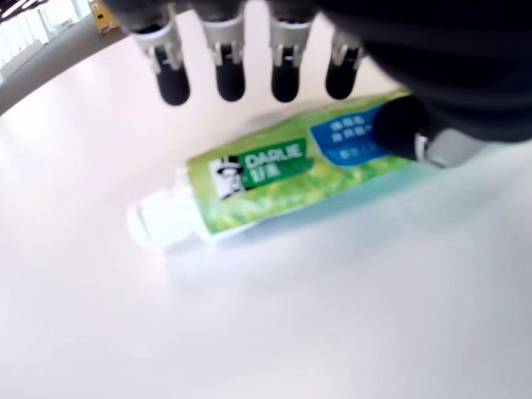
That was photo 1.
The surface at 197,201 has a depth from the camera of 5.1 inches.
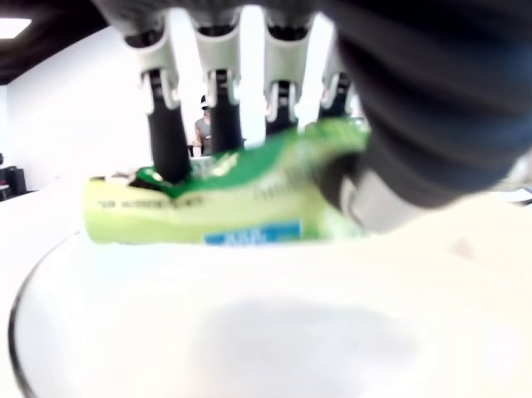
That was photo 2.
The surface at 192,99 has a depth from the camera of 142.0 inches.
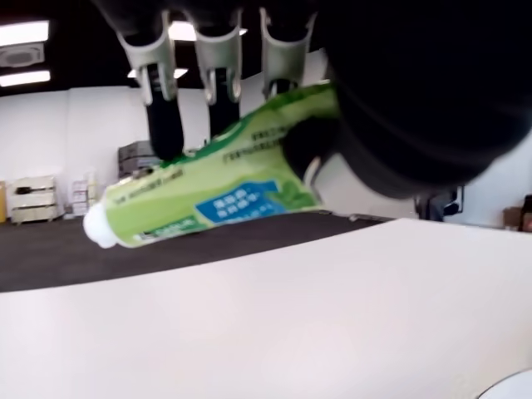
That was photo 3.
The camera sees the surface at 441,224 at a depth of 34.0 inches.
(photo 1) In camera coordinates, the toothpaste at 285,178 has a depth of 5.1 inches.
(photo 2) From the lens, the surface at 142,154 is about 143.8 inches away.
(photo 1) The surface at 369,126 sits 5.2 inches from the camera.
